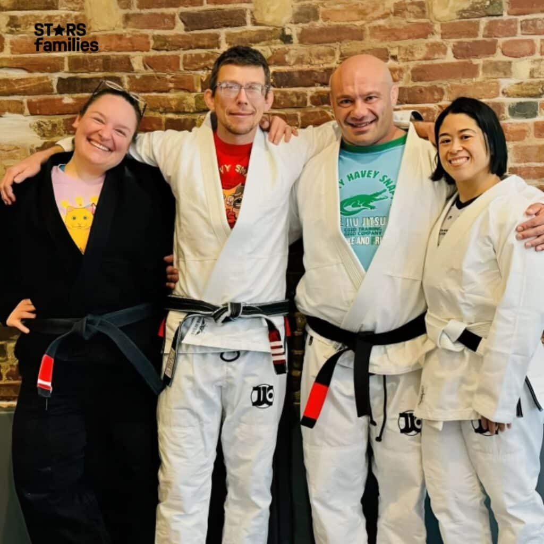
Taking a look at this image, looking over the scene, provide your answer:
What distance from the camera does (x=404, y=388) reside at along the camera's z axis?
179 centimetres

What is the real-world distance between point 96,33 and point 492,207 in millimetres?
1579

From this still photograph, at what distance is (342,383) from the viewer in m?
1.83

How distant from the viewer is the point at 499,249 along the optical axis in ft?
5.21

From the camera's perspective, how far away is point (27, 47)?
2.10m

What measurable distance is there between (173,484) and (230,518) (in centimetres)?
24

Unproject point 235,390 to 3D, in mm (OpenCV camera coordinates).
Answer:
(-121, 393, 1820)

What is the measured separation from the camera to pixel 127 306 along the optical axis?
187cm

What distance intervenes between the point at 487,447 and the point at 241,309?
33.7 inches

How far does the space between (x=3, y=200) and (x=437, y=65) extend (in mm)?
1618

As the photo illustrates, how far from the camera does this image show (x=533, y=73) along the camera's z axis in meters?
2.02

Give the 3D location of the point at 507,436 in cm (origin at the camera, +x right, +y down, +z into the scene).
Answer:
(69, 49, 162)

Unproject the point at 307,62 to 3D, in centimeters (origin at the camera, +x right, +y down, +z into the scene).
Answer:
(14, -79, 207)

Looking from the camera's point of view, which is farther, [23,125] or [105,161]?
[23,125]

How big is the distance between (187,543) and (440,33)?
200cm

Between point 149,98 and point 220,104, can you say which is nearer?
point 220,104

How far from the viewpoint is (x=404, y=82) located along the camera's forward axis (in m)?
2.06

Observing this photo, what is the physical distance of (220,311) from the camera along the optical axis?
1.78m

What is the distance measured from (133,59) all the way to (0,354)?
4.20 ft

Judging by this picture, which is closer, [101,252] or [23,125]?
[101,252]

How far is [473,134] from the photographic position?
1632mm
